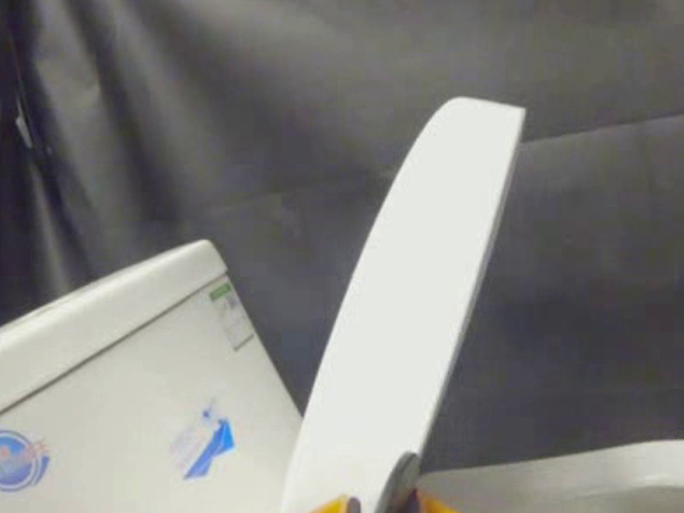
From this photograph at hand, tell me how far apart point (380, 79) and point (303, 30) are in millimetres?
129

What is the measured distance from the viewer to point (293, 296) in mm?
785

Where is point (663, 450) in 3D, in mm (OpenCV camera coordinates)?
(259, 179, 387)

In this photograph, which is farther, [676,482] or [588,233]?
[588,233]

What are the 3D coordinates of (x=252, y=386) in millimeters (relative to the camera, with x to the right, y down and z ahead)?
(-81, 132, 499)

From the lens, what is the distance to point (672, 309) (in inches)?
23.08

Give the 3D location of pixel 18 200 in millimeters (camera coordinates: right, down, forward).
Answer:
(-427, -89, 670)

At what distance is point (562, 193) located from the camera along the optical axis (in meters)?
0.607

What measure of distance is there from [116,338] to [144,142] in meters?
0.496

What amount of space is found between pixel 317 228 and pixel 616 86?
0.416 metres

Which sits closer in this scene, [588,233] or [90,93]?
[588,233]

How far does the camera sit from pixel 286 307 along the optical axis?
79.5 centimetres

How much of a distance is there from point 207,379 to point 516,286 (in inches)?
15.26

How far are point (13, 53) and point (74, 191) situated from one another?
274mm

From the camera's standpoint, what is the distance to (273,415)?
504 mm

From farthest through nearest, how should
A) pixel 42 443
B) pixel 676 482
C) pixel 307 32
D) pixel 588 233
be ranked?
pixel 307 32
pixel 588 233
pixel 676 482
pixel 42 443

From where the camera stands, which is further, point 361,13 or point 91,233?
point 91,233

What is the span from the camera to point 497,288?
2.193 ft

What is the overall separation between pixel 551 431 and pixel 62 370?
61.3cm

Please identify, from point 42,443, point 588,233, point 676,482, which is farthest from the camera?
point 588,233

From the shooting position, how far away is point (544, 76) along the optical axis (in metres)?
0.581

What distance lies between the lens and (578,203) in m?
0.603

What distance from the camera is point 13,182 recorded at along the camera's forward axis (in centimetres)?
66.9
